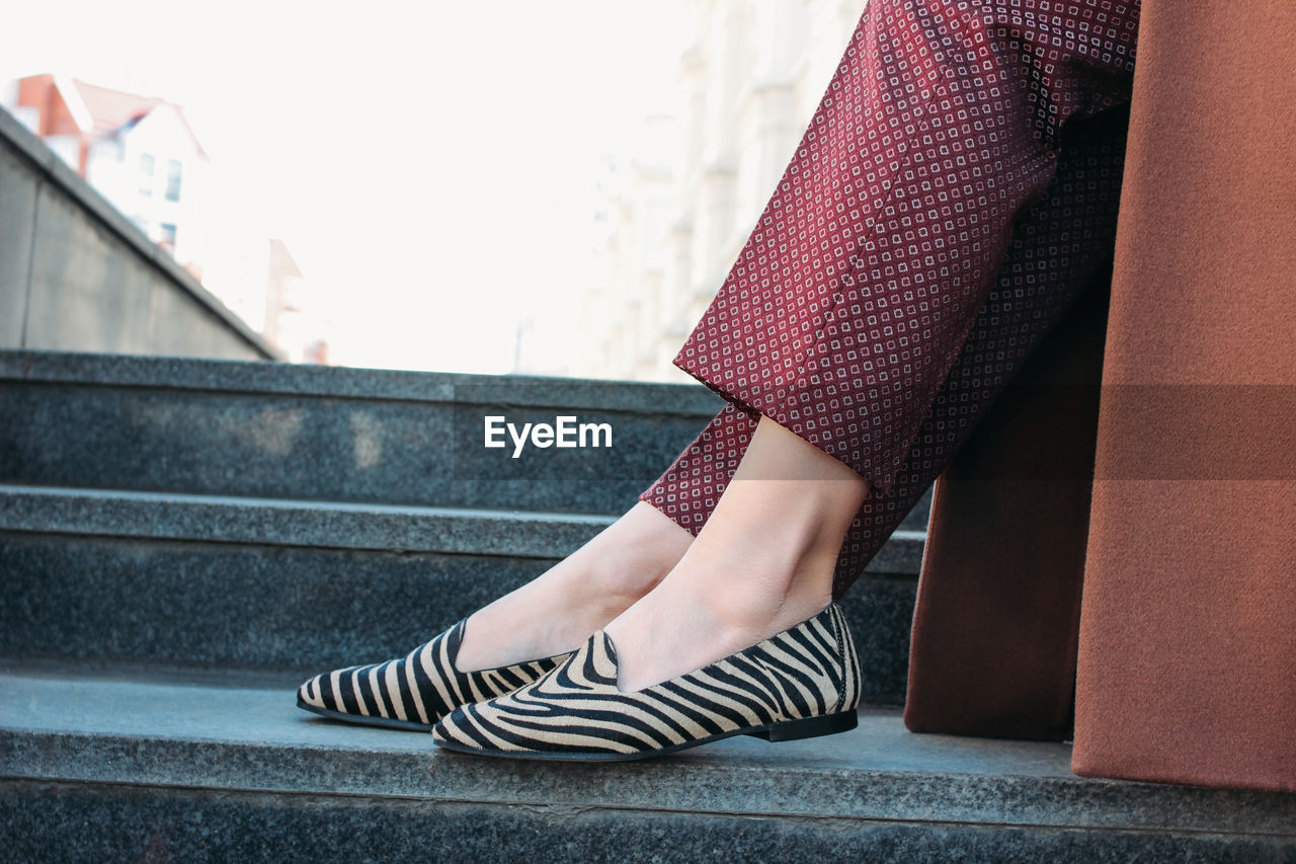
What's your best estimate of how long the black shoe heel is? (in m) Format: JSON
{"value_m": 0.065}
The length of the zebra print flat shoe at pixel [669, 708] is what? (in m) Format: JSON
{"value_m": 0.246}
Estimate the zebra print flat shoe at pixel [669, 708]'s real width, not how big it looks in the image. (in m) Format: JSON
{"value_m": 0.077}
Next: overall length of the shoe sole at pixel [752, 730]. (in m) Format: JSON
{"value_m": 0.247}
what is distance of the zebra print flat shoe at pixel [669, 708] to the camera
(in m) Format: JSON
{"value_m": 0.905}
